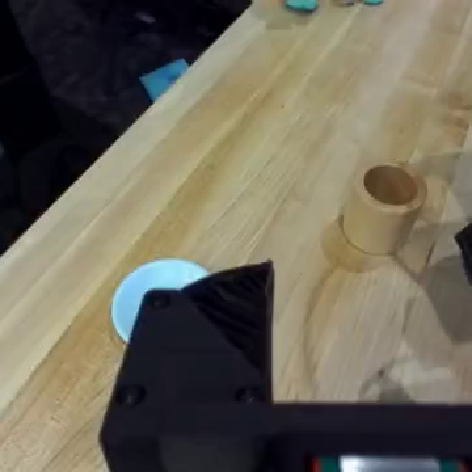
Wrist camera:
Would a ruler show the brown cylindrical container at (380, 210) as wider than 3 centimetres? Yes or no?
Yes.
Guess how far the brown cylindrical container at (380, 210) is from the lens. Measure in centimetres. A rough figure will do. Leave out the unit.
37
